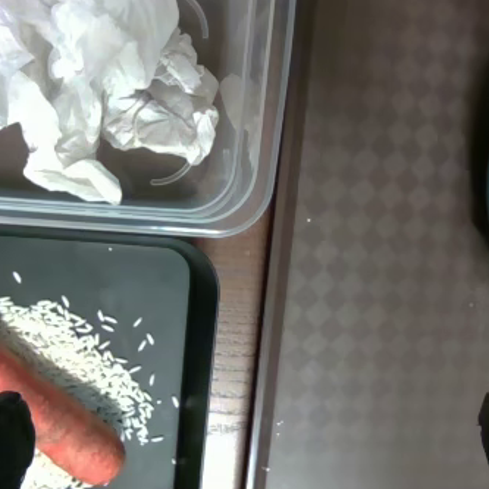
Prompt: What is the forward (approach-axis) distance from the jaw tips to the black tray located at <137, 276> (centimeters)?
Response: 14.5 centimeters

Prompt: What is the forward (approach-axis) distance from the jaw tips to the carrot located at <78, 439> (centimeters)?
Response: 9.1 centimeters

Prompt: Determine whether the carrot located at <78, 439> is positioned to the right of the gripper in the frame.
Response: no

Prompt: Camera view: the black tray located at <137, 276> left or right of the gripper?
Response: left

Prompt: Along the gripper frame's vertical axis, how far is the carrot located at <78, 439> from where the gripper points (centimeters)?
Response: 10.9 centimeters down

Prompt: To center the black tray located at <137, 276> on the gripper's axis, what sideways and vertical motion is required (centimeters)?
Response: 6.0 centimeters left / 5.1 centimeters down

